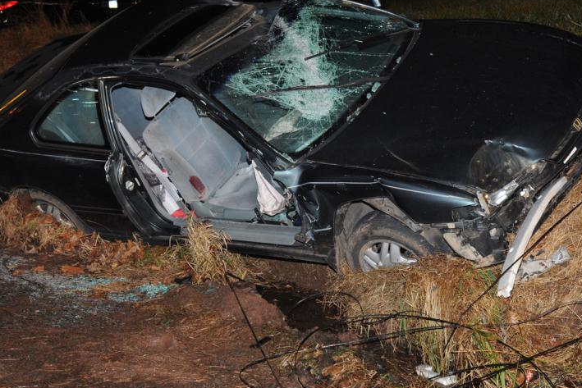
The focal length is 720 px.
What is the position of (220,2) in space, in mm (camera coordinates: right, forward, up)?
(-546, 5574, 1485)

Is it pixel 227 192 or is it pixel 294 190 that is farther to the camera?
pixel 227 192

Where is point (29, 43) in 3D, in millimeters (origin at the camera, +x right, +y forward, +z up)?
(-3609, 9930, 2082)

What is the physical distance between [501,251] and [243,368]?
1547 mm

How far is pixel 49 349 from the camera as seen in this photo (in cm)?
435

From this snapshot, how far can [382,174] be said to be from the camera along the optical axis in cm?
395

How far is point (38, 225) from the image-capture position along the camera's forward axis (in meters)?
5.65

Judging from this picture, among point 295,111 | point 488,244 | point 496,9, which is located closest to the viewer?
point 488,244

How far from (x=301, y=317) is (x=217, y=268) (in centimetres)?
72

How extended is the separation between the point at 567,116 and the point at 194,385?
8.59ft

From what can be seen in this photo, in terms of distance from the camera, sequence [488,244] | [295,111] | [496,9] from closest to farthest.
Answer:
[488,244] < [295,111] < [496,9]

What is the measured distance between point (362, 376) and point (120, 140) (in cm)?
230

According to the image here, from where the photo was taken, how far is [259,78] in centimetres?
468

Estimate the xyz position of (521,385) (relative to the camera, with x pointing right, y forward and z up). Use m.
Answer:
(1.12, 3.53, -0.93)

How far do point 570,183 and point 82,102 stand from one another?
3278 mm

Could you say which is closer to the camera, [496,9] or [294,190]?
[294,190]

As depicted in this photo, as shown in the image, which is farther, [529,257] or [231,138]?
[231,138]

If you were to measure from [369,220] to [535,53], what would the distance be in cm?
171

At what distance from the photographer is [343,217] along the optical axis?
4.28 meters

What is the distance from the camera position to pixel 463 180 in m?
3.81

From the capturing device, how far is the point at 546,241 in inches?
166

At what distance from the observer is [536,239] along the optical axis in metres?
4.23

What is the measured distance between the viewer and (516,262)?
12.4ft
